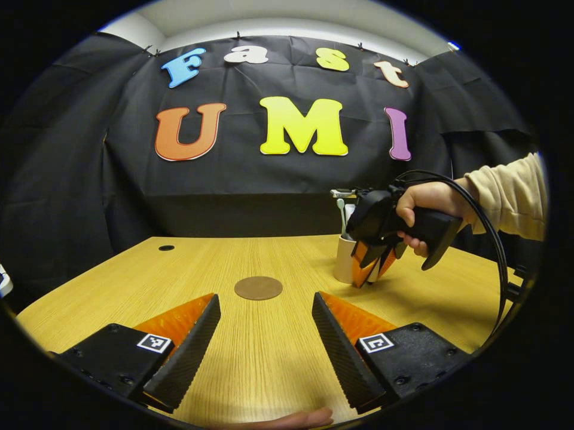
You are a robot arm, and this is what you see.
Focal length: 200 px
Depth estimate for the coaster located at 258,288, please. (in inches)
Approximately 12.9in.
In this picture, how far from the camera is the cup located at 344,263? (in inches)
Maybe 13.5in.
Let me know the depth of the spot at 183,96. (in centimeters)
It's roughly 56.5cm from the lens.
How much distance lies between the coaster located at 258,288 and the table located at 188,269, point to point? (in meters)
It comes to 0.183m.
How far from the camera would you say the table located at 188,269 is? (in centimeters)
Looks like 38.2cm.
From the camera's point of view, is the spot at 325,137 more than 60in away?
Nope.
